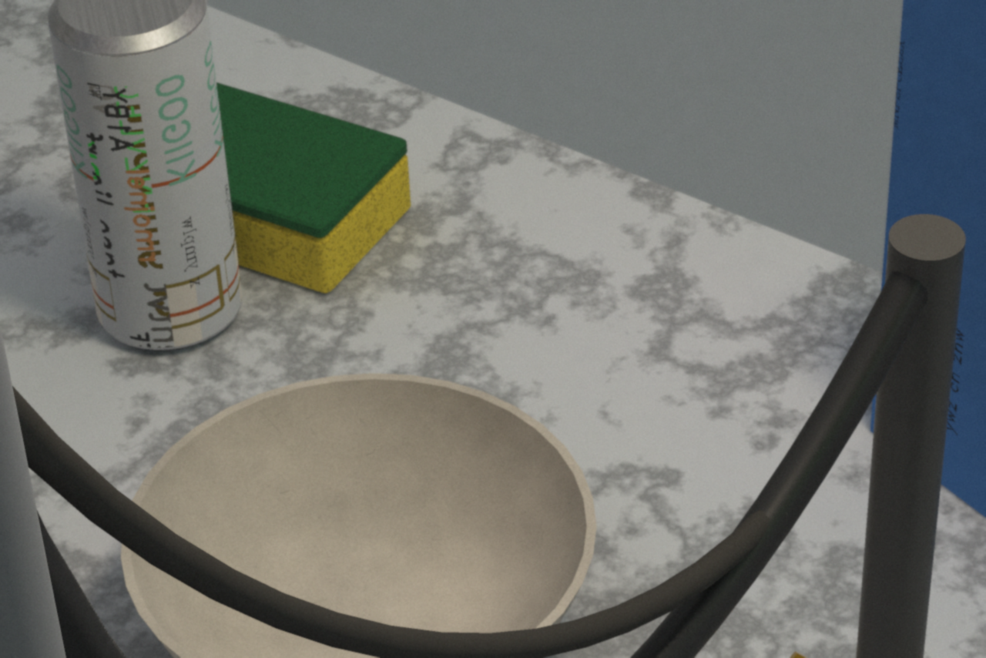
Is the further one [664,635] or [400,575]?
[400,575]

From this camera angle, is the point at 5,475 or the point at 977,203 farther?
the point at 977,203

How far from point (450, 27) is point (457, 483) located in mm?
1440

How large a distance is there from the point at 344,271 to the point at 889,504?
343 millimetres

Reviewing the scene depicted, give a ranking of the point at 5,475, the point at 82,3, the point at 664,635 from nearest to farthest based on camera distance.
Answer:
the point at 5,475, the point at 664,635, the point at 82,3

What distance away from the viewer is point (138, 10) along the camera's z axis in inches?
34.33

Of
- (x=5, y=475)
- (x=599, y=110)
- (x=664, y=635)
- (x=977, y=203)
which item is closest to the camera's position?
(x=5, y=475)

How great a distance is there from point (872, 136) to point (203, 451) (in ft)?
4.429

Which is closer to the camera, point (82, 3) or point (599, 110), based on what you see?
point (82, 3)

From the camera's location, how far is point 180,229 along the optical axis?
0.909m

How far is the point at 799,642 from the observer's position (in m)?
0.824

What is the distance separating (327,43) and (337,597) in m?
1.451

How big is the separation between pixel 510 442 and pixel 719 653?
0.312 feet

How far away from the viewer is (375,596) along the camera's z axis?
0.841 m

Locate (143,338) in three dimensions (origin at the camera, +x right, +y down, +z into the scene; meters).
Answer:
(-0.124, 0.003, 0.937)

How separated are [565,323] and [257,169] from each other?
0.423 feet

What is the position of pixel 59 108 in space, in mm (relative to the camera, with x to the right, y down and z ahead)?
(-176, -89, 1067)

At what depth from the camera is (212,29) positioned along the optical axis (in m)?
1.108

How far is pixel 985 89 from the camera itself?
2.540 feet

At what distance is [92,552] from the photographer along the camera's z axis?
0.867 metres

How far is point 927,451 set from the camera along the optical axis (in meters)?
0.659

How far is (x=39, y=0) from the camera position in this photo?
1.130 metres

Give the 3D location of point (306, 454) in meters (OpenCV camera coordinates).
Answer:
(-0.061, 0.041, 0.862)
